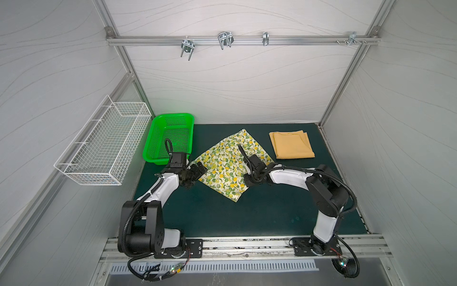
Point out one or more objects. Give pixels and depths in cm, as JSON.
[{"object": "white wire basket", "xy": [100, 153], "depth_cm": 69.0}]
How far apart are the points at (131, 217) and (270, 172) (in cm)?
46.3
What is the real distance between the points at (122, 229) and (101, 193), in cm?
42.7
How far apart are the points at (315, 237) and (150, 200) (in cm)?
60.3
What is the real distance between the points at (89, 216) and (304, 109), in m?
1.268
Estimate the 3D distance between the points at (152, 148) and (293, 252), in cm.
91.1
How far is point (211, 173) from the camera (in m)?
0.972
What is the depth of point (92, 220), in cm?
69.1
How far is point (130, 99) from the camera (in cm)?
96.8
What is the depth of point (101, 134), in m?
0.704
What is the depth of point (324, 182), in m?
0.553
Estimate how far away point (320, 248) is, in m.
0.652
